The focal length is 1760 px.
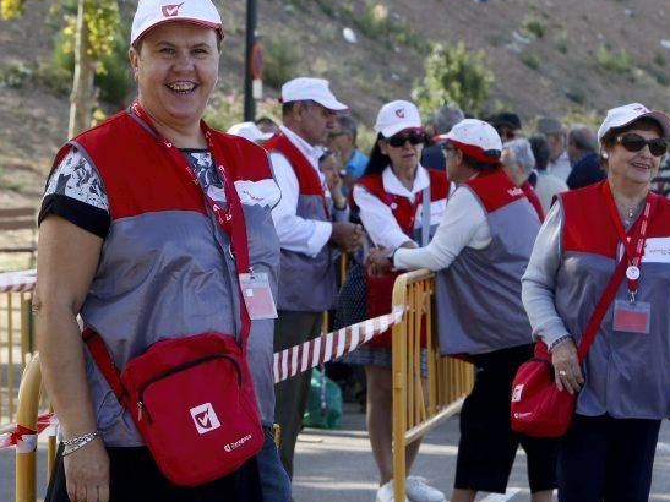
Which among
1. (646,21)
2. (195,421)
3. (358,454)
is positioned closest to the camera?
(195,421)

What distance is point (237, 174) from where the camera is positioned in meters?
4.49

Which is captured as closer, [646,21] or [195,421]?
[195,421]

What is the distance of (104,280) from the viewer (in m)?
4.26

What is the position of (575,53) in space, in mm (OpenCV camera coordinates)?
(8710, -7177, 63873)

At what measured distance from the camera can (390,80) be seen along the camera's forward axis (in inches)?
2084

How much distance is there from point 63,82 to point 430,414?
31.6 m

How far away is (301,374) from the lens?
327 inches

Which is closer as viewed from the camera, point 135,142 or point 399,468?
point 135,142

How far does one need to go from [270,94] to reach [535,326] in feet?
127

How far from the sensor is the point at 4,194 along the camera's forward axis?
1190 inches

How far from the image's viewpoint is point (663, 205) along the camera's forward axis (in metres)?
6.31

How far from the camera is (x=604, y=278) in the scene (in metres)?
6.18

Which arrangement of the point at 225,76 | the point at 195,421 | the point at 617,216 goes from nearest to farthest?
the point at 195,421 < the point at 617,216 < the point at 225,76

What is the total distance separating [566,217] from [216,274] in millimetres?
2340

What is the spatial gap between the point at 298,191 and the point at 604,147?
88.0 inches

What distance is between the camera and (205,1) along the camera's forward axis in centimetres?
449

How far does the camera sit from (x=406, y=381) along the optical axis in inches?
314

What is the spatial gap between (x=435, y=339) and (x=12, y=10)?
16272 mm

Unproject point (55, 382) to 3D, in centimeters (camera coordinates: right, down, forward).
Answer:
(-66, 31, 419)

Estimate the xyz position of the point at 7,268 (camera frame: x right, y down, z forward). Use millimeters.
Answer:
(-4232, 230, 22871)

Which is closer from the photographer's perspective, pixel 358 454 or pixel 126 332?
pixel 126 332

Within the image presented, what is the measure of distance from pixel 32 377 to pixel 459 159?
379cm
